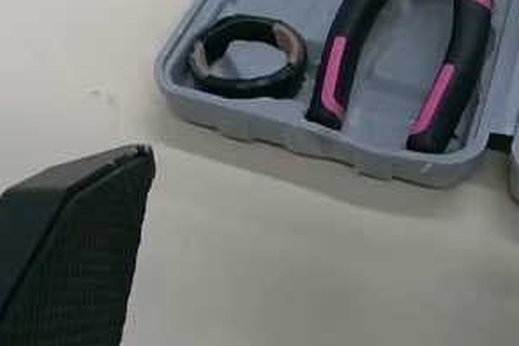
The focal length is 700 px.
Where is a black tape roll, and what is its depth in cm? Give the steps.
Pixel: (255, 29)
Edges: (189, 56), (306, 56)
Size in pixels = 306 - 189 = 117 px
Actual size ≈ 4.2 cm
Depth = focal length * actual size / size in pixels = 700 * 4.2 / 117 = 25.1 cm
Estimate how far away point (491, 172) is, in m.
0.237
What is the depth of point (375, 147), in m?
0.221
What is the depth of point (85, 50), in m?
0.279
